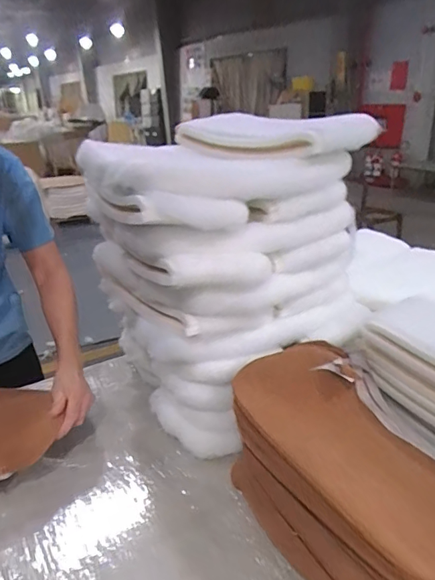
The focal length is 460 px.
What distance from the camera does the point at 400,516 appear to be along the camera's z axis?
608 mm

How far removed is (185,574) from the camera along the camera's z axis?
2.345 ft

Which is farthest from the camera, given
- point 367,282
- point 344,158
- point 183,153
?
point 367,282

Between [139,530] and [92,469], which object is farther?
[92,469]

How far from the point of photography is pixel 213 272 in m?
0.771

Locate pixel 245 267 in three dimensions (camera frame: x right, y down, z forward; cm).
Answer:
(4.9, -4.0, 80.7)

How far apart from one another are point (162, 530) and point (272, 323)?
41.7 cm

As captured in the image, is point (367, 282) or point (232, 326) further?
point (367, 282)

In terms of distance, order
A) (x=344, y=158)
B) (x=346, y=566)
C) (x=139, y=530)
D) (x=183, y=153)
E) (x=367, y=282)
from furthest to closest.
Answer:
(x=367, y=282) → (x=183, y=153) → (x=344, y=158) → (x=139, y=530) → (x=346, y=566)

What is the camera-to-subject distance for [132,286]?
96.0 centimetres

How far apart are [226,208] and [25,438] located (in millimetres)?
539

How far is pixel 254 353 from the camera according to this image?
89.1 cm

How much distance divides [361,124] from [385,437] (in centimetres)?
57.2

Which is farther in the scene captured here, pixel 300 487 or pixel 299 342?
pixel 299 342

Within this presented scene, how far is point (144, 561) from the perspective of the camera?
0.736 metres

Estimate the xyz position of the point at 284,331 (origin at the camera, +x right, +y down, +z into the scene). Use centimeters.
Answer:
(13.5, 8.3, 92.0)

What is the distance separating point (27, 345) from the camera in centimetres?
126.2

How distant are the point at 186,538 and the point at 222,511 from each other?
0.251 ft

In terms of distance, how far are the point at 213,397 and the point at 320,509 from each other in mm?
316

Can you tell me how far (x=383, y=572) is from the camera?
56.0cm

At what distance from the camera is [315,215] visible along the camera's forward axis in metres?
0.886

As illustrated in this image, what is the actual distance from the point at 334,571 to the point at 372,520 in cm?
10.0

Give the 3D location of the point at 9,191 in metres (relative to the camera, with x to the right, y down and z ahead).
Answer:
(-0.456, -0.216, 1.001)
